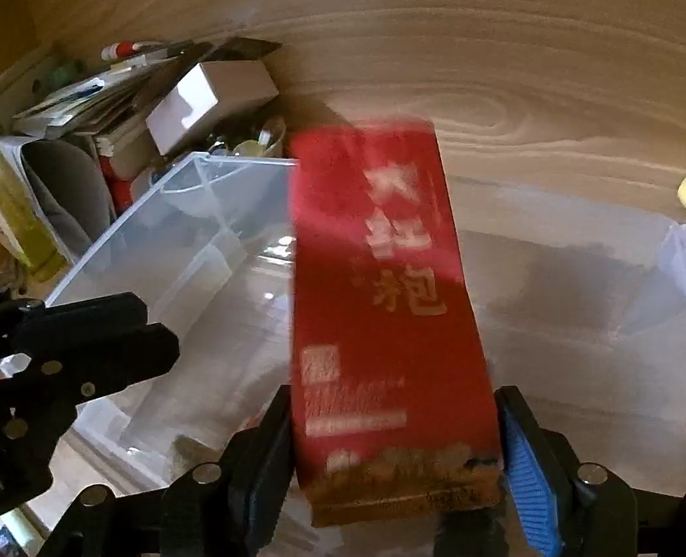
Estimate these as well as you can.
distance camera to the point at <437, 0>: 8 in
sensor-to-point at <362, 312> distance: 4 in
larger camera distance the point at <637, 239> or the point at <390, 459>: The point at <637, 239>
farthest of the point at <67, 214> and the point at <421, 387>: The point at <67, 214>
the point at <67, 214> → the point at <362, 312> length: 11 in
